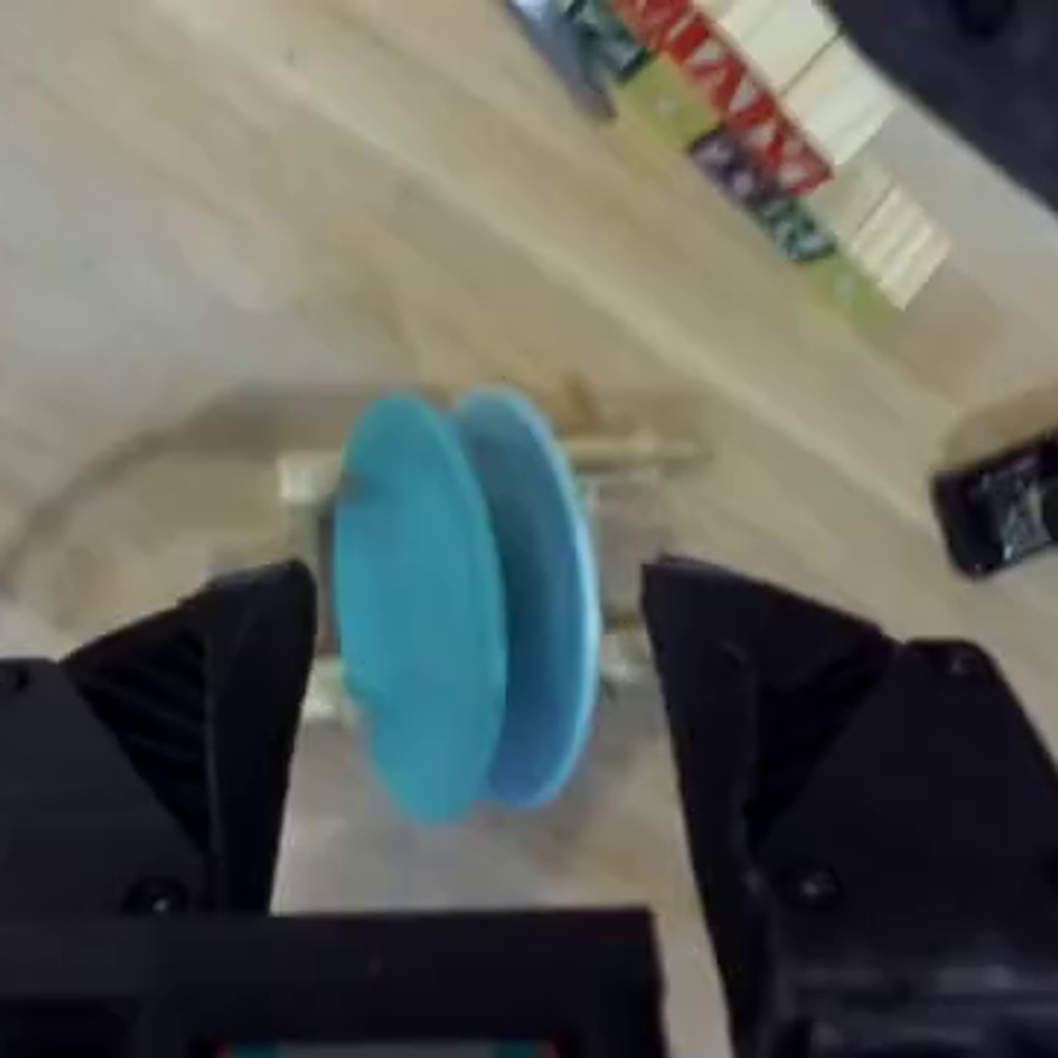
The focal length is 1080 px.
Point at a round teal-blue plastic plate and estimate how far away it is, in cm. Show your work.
Position in the image: (415, 548)
Edges: (400, 394), (439, 819)
Apparent span = sqrt((439 - 400)^2 + (819 - 394)^2) = 427 px
True span: about 10.9 cm
Depth = focal length * true span / apparent span = 1080 * 10.9 / 427 = 27.6 cm
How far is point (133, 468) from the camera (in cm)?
33.1
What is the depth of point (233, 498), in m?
0.340
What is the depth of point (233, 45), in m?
0.334
